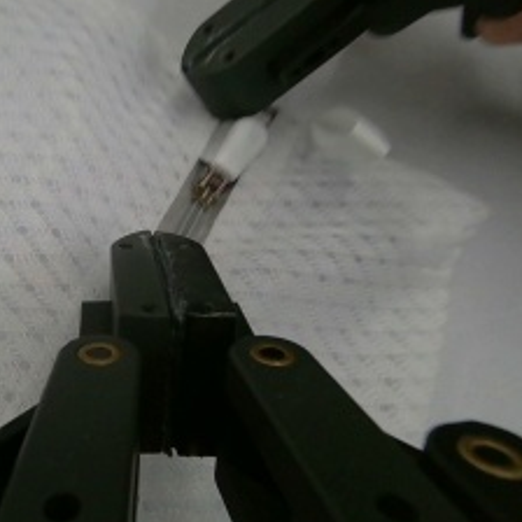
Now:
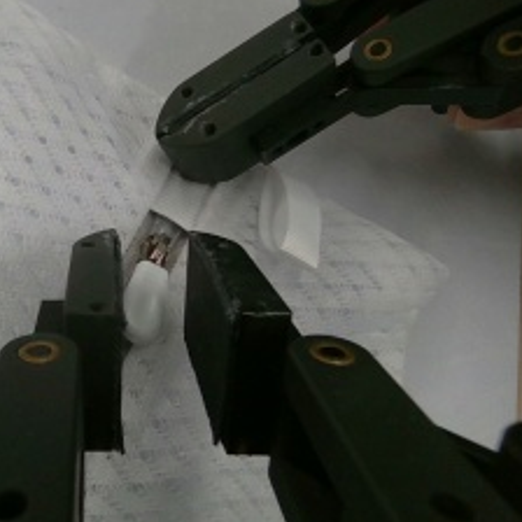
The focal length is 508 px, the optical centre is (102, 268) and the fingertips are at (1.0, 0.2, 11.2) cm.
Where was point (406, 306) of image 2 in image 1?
[449, 243]
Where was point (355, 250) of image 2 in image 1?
[394, 190]
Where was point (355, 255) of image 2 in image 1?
[394, 195]
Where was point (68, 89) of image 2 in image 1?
[122, 56]
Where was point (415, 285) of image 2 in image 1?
[456, 223]
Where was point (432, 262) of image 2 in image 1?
[469, 201]
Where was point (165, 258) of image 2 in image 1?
[212, 198]
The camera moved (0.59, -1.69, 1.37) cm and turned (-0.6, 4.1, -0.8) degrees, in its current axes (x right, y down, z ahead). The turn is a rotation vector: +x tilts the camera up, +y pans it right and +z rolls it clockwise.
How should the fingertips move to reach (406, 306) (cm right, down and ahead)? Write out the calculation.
Same point in image 1: (449, 243)
Lens distortion: small
Corrected for the turn = (449, 243) rotated by (0.6, -4.1, 0.8) degrees = (399, 243)
Shift in y = 243 − 306 = -63 px
Pixels from centre = 243 − 268 = -25 px
Depth = (focal length × move down − pixels from centre × move ahead) / shift = (508 × (-1.69) − (-25) × 1.37) / (-63) = (-858.52 − (-34.25)) / (-63) = -824.27 / (-63) = 13.1 cm
Right of the camera = (x − centre x) × depth / focal length = (406 − 102) × 13.1 / 508 = 7.8 cm
Down from the camera = (y − centre y) × depth / focal length = (306 − 268) × 13.1 / 508 = 1.0 cm
Offset = (right, down, depth) − fingertips = (7.8, 1.0, 13.1) − (1.0, 0.2, 11.2) = (6.8, 0.8, 1.9) cm
Is that point where the fingertips would close? no
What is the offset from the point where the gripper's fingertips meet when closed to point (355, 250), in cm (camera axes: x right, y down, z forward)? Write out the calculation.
Same point in image 1: (394, 190)
Lens distortion: small
Corrected for the turn = (394, 190) rotated by (0.6, -4.1, 0.8) degrees = (349, 191)
Shift in y = 191 − 250 = -59 px
Pixels from centre = 191 − 268 = -77 px
Depth = (focal length × move down − pixels from centre × move ahead) / shift = (508 × (-1.69) − (-77) × 1.37) / (-59) = (-858.52 − (-105.49)) / (-59) = -753.03 / (-59) = 12.8 cm
Right of the camera = (x − centre x) × depth / focal length = (355 − 102) × 12.8 / 508 = 6.4 cm
Down from the camera = (y − centre y) × depth / focal length = (250 − 268) × 12.8 / 508 = -0.5 cm
Offset = (right, down, depth) − fingertips = (6.4, -0.5, 12.8) − (1.0, 0.2, 11.2) = (5.4, -0.7, 1.6) cm
Is that point where the fingertips would close? no
